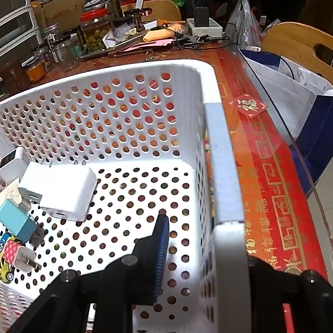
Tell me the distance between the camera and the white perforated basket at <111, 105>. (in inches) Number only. 8
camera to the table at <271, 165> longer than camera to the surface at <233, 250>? Yes.
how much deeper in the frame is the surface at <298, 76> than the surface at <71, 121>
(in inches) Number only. 10
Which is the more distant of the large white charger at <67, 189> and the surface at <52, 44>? surface at <52, 44>
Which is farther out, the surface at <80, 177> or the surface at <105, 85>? surface at <80, 177>
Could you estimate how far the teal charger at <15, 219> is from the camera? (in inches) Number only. 7
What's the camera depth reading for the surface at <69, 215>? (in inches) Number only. 8
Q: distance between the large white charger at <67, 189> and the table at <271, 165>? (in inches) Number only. 10
